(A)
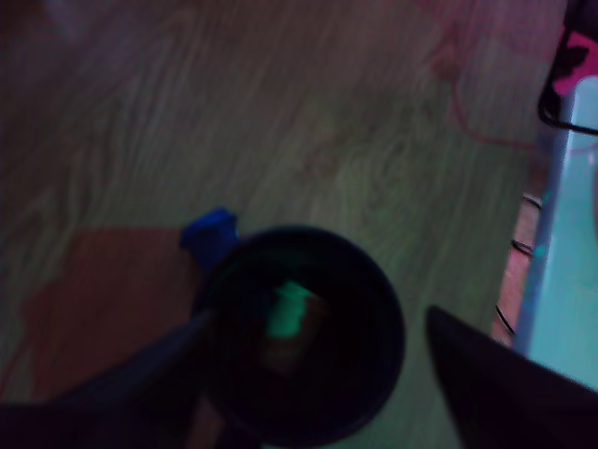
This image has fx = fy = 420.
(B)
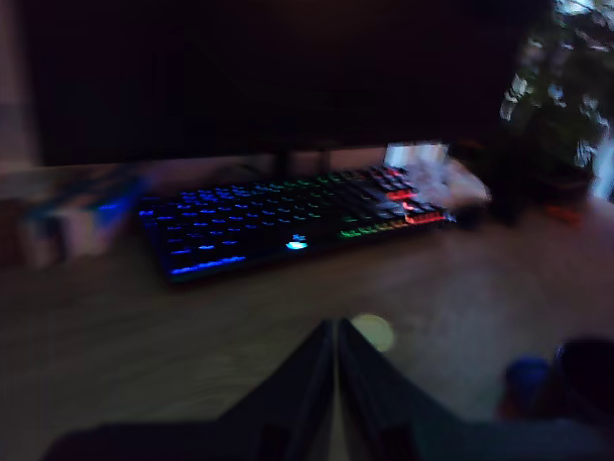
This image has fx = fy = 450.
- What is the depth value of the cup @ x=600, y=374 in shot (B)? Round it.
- It's about 29 cm away.
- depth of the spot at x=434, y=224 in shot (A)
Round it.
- Around 29 cm.
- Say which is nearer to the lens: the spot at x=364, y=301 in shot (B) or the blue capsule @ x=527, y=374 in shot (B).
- The nearer one is the blue capsule @ x=527, y=374 in shot (B).
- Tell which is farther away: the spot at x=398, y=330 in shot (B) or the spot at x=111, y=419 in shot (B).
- Looks like the spot at x=398, y=330 in shot (B).
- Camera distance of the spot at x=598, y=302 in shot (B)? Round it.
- 49 cm, roughly.
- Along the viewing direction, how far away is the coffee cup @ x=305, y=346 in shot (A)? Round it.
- The camera is 22 cm from the coffee cup @ x=305, y=346 in shot (A).
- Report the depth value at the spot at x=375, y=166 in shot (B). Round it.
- The camera is 63 cm from the spot at x=375, y=166 in shot (B).
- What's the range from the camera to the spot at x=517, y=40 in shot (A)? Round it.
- That's 36 cm.
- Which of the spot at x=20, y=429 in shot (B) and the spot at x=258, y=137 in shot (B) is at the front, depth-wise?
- That would be the spot at x=20, y=429 in shot (B).
